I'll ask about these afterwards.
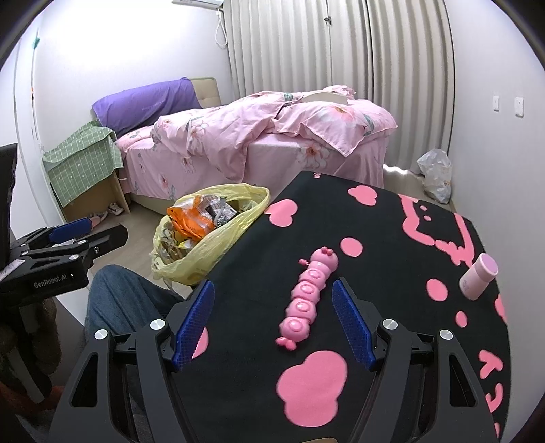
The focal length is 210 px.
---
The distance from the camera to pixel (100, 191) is 141 cm.
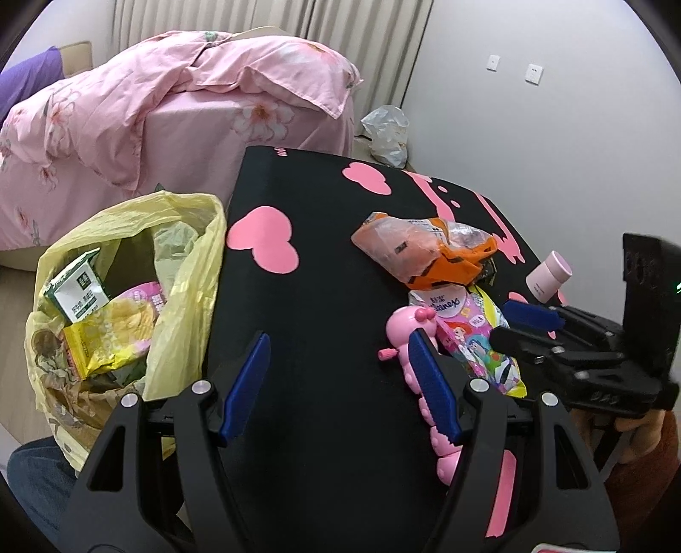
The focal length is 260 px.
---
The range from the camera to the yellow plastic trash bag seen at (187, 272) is 17 cm.
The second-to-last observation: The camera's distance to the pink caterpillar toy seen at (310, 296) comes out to 23 cm.
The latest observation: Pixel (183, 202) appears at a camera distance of 23 cm.
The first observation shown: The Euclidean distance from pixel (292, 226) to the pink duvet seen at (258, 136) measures 45 cm.
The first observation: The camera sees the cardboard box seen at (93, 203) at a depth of 139 cm.
